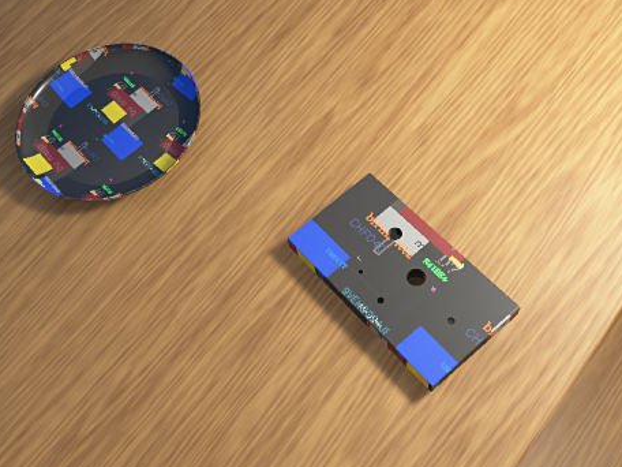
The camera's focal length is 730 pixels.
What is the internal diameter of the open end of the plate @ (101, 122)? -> 0.20 m
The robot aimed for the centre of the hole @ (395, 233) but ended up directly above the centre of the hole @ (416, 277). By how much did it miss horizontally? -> 0.05 m
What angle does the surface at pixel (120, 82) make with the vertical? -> 90 degrees
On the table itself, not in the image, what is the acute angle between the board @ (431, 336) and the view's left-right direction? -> 49 degrees
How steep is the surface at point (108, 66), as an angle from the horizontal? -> 20 degrees
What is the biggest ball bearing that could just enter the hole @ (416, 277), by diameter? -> 0.02 m
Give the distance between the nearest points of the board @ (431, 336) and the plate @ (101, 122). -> 0.15 m
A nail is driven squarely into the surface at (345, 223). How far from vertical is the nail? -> 0 degrees
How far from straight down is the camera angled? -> 28 degrees
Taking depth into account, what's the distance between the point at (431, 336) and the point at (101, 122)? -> 0.43 m
